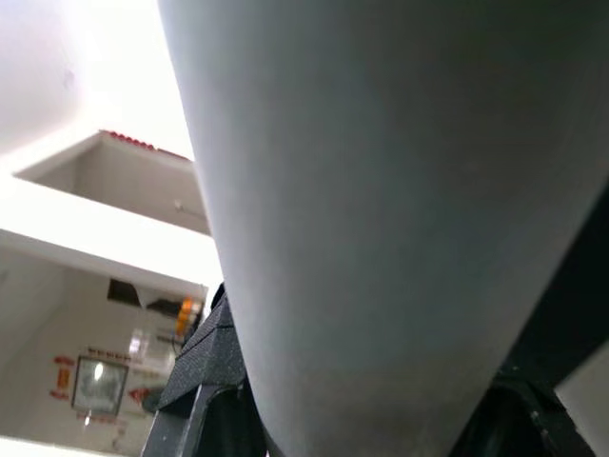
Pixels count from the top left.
For this image, is point 354,267 less than 16 centimeters away from the camera? Write 1 for yes and 0 for no.
=> 1
Please tell me the depth of point 494,301 as seen from the camera.
=> 7.3 centimeters
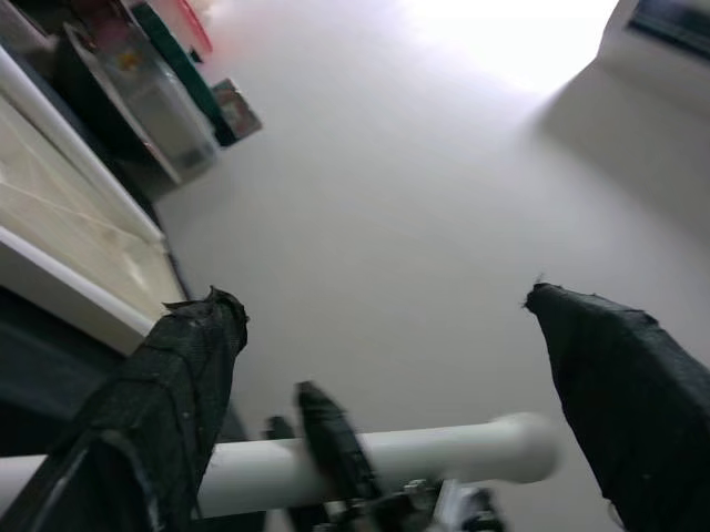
For this image, is point 160,425 less than 3 centimeters away from the camera? Write 1 for yes and 0 for no.
=> 0
Please tell me the depth of point 579,339 as seen from the camera.
=> 8.7 centimeters
